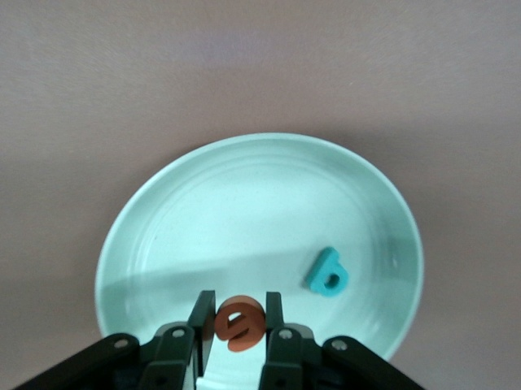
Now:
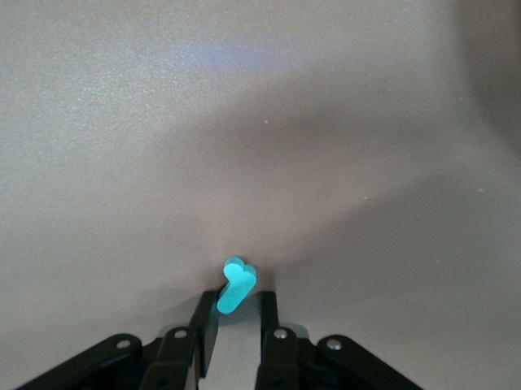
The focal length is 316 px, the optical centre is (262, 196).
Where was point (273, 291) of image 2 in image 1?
on the gripper
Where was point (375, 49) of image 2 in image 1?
[35, 295]
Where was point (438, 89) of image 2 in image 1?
[76, 324]
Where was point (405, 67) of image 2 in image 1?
[55, 308]
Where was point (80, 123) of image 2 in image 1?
out of view
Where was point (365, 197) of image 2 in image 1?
[21, 375]
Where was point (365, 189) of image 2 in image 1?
[22, 370]
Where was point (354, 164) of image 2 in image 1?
[14, 355]
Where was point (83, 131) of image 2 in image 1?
out of view
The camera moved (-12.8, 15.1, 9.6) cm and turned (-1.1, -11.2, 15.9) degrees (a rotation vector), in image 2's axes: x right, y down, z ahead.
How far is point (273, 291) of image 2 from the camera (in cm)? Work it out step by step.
In image 1: it moves with the camera, so can't triangulate
Depth ≈ 15.6 cm
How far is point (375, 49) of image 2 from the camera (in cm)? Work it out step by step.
In image 1: (35, 295)
Lens distortion: small
With the camera's turn undone = (35, 295) rotated by (1.1, 11.2, -15.9) degrees = (148, 323)
Shift in y = 323 - 49 = 274 px
Pixels from centre = 323 - 196 = 127 px
Depth = (focal length * move down - pixels from centre * move ahead) / shift = (316 * 15.1 - 127 * 9.6) / 274 = (4771.6 - 1219.2) / 274 = 3552.4 / 274 = 13.0 cm
